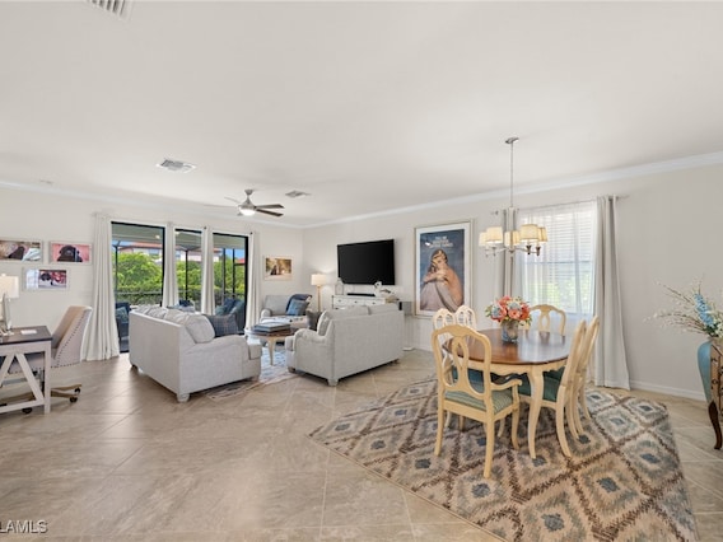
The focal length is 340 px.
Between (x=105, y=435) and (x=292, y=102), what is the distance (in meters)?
3.29

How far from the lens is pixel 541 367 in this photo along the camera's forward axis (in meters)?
2.52

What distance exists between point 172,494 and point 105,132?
3.13 meters

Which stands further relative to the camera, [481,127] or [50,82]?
[481,127]

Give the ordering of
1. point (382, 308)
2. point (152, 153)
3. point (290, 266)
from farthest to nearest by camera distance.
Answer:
point (290, 266) > point (382, 308) > point (152, 153)

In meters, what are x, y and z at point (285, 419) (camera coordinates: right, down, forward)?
(-0.75, 1.49, 3.37)

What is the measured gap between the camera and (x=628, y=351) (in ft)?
13.6

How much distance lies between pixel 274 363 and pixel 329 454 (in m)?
2.95

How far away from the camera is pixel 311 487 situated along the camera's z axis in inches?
89.9

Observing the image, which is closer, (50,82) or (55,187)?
(50,82)

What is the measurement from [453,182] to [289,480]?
4100mm

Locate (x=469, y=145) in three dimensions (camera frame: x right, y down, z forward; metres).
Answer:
(1.11, -1.29, 3.43)

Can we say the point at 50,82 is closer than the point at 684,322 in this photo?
Yes

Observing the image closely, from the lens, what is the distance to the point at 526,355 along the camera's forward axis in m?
2.68

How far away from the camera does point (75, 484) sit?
231 centimetres

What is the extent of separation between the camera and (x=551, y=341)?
10.5 feet

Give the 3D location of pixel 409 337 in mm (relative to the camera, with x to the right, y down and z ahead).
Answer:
(939, 1307, 6536)

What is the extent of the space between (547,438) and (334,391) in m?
2.35

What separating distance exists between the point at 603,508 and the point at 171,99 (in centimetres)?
406

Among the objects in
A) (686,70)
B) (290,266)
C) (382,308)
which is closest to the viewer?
(686,70)

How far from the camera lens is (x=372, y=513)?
6.67 feet

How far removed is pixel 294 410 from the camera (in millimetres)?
3592

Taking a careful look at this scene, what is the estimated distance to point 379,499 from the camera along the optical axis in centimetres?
216
